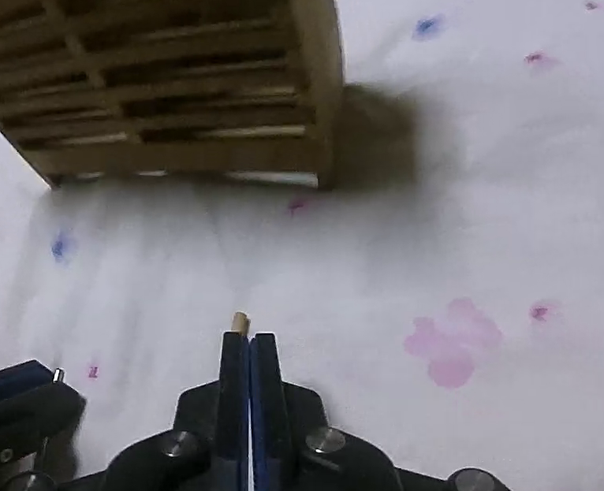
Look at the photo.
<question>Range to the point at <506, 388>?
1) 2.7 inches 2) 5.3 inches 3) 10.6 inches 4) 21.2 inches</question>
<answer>2</answer>
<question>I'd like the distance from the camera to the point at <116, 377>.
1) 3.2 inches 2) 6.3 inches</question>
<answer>2</answer>
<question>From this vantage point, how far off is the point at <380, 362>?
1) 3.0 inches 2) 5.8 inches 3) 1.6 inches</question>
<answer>2</answer>
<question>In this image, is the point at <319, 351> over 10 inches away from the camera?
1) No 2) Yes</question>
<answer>1</answer>
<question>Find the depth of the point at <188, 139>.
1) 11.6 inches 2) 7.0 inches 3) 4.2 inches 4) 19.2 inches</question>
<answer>2</answer>
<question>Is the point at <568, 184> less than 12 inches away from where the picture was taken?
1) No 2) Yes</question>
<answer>2</answer>
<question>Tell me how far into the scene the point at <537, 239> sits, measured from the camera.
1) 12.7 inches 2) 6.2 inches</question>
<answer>2</answer>
